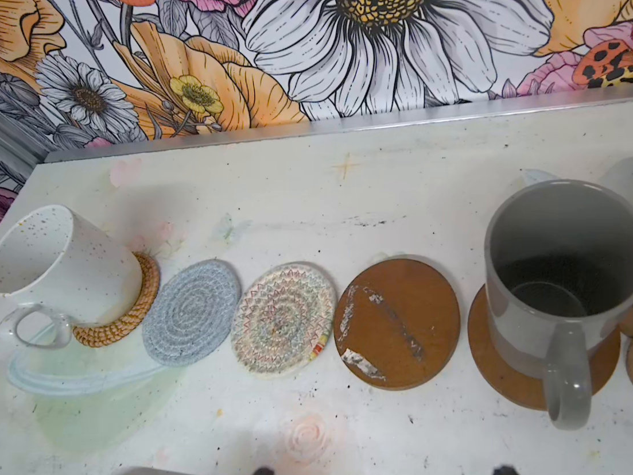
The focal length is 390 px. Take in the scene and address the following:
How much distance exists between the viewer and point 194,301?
0.42 m

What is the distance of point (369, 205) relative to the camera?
40.6 cm

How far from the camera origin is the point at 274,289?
15.34 inches

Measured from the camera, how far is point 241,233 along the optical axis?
1.493ft

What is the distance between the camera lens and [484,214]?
1.139ft

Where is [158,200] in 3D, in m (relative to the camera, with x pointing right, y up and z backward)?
(-0.194, 0.040, -0.540)

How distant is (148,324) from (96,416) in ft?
0.29

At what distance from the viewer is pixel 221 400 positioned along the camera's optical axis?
1.177 feet

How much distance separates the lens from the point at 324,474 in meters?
0.29

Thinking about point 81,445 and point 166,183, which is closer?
point 81,445

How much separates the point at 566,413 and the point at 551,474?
9.9 centimetres

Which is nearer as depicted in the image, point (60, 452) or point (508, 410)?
point (508, 410)

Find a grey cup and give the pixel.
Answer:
[566,272]

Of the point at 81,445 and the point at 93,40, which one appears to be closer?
the point at 81,445

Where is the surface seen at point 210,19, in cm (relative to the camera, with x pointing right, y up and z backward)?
(-10.7, 21.7, -46.0)

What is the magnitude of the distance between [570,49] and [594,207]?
262 mm

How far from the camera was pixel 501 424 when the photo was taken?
0.839 feet

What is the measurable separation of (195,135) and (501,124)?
1.416 feet
